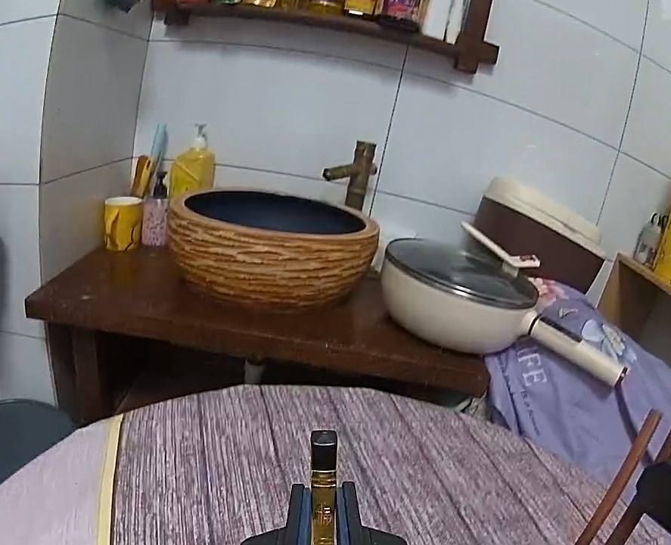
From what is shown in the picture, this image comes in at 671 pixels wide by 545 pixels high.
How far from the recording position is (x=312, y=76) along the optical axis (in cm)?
100.4

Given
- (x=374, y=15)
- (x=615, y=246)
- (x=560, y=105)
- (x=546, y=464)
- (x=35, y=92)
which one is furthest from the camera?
(x=615, y=246)

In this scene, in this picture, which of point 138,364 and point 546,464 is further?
point 138,364

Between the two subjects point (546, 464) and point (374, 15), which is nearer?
point (546, 464)

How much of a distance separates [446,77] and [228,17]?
0.51 m

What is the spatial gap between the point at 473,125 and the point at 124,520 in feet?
3.42

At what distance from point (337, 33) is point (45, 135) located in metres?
0.65

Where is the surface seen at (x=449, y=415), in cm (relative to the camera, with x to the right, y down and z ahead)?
(14.9, 18.0, 56.8)

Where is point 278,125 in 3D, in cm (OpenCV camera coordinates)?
(-12.9, -34.6, 103.8)

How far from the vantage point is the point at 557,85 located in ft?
3.27

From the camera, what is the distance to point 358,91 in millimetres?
1017

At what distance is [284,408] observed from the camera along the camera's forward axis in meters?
0.51

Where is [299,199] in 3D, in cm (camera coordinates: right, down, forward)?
(-7.6, -16.0, 100.2)

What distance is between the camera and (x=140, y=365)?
2.986ft

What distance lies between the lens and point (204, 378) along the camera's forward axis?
3.129 ft

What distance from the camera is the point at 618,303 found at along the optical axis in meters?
1.14

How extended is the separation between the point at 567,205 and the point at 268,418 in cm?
97.1

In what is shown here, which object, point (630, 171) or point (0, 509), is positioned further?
point (630, 171)

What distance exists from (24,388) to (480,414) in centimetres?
90.1

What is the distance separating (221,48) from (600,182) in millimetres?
982

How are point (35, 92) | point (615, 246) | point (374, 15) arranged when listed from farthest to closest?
point (615, 246) → point (374, 15) → point (35, 92)

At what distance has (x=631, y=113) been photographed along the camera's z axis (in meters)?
1.01

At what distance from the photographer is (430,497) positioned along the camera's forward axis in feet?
1.38
